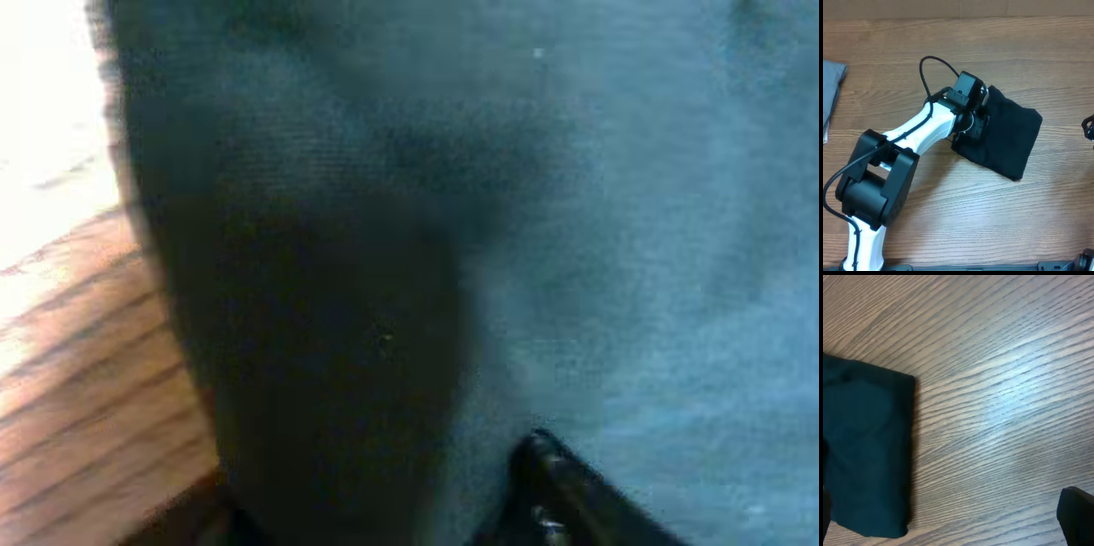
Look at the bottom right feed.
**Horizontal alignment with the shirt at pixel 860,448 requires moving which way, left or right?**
left

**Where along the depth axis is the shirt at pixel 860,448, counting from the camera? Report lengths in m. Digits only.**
0.303

